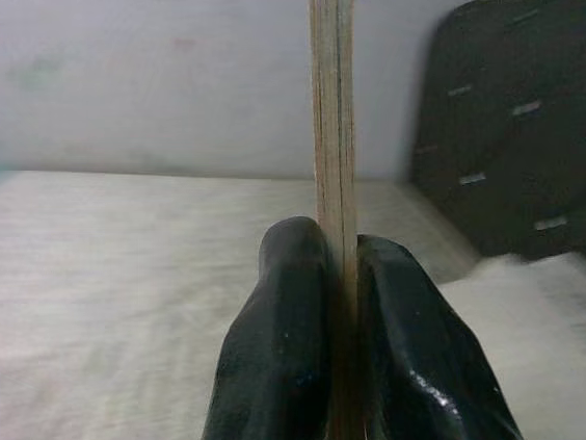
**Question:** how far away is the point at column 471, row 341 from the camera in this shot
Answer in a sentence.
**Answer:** The point at column 471, row 341 sits 2.5 inches from the camera.

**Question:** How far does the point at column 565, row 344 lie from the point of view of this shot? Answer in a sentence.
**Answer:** From the lens, the point at column 565, row 344 is about 18.0 inches away.

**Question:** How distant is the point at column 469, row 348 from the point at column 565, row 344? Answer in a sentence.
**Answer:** Between the point at column 565, row 344 and the point at column 469, row 348, the distance is 19.5 inches.

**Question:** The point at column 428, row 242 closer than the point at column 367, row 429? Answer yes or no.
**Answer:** no

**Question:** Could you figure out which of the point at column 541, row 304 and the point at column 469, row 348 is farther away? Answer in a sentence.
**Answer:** Out of the point at column 541, row 304 and the point at column 469, row 348, the one further from the camera is the point at column 541, row 304.

